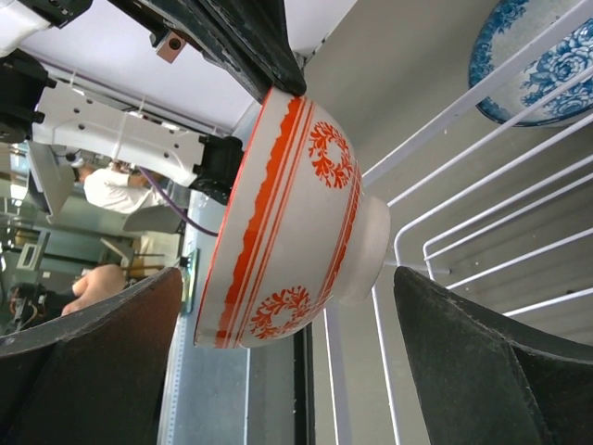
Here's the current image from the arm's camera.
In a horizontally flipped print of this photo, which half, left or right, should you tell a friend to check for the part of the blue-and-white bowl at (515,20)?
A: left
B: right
A
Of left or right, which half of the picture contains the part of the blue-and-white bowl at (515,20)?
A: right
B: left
A
